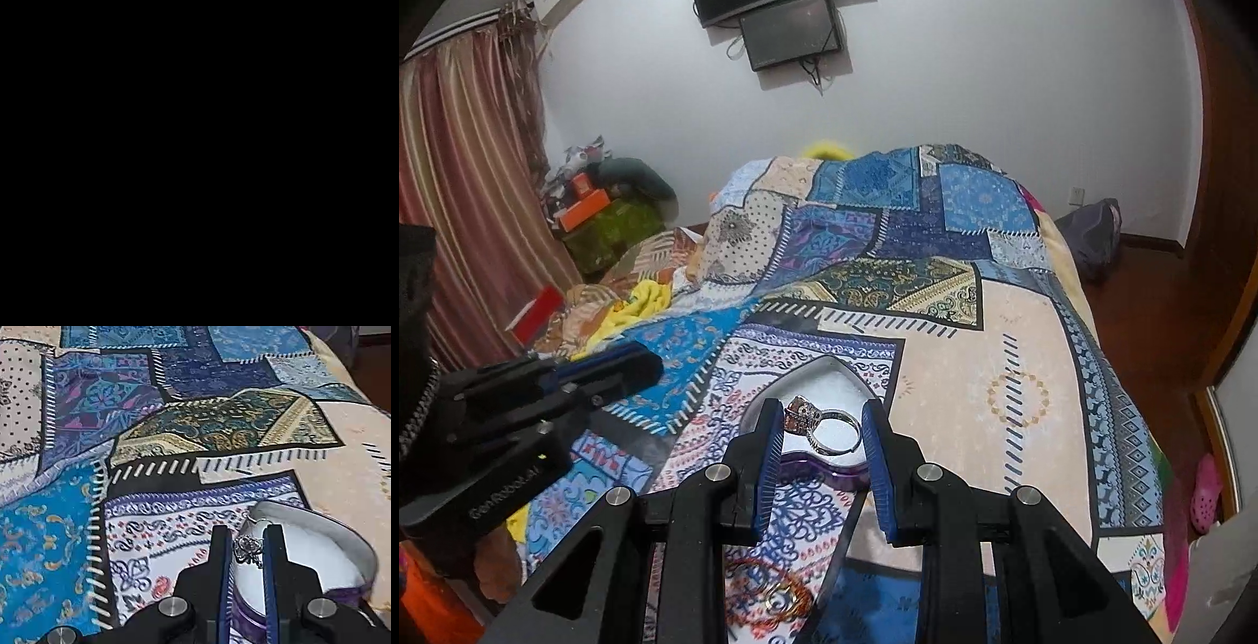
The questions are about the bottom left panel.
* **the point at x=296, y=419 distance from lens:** 376 millimeters
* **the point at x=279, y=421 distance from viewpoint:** 367 millimeters
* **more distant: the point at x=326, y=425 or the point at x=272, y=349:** the point at x=272, y=349
